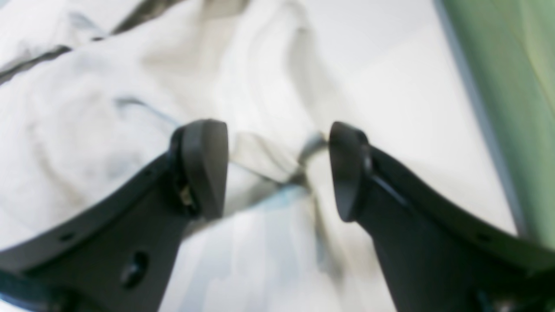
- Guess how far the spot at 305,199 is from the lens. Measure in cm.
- 14.3 cm
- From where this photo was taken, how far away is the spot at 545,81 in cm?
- 13.8 cm
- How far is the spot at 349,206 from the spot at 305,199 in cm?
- 5.6 cm
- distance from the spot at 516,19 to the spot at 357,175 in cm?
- 17.7 cm
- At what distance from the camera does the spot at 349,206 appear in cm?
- 8.9 cm
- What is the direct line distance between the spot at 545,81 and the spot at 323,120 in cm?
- 13.2 cm
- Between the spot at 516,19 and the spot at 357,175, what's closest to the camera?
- the spot at 357,175
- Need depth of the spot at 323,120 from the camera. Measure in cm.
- 15.7 cm
